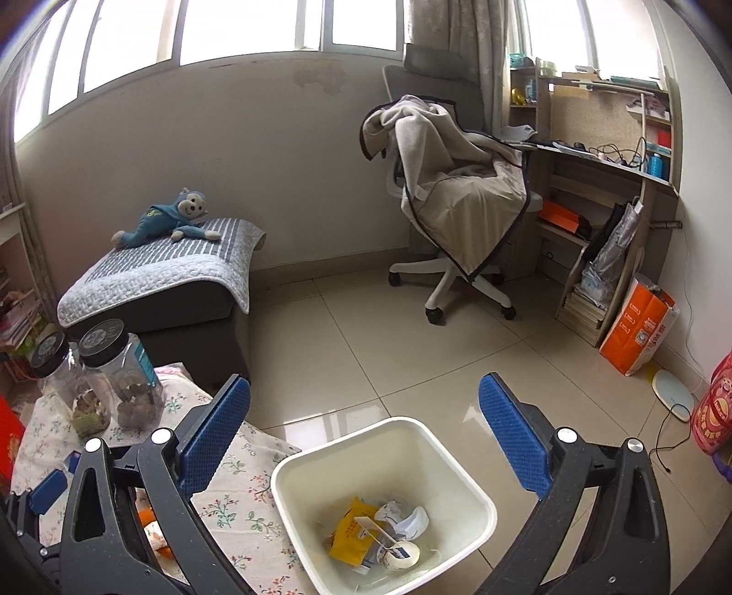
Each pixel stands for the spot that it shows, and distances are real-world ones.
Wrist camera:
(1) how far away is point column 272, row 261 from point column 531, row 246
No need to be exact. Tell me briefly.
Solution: Just about 1307 millimeters.
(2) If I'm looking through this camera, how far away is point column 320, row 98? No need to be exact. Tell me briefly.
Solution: 950 millimeters from the camera.
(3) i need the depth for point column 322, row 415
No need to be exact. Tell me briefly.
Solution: Estimated at 679 millimeters.
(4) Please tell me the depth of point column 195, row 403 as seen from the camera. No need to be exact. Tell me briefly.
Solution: Looks like 384 millimeters.
